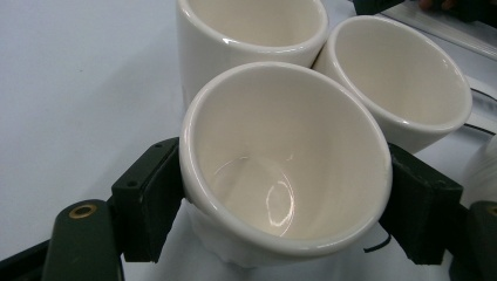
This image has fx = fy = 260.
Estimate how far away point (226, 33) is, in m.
0.13
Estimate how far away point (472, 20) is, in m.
0.27
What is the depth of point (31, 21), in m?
0.17
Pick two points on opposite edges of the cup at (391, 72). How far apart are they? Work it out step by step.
Physical span ≈ 6.0 cm
Endpoints: (341, 23), (451, 131)
Apparent span = √((451 - 341)² + (131 - 23)²) = 154 px
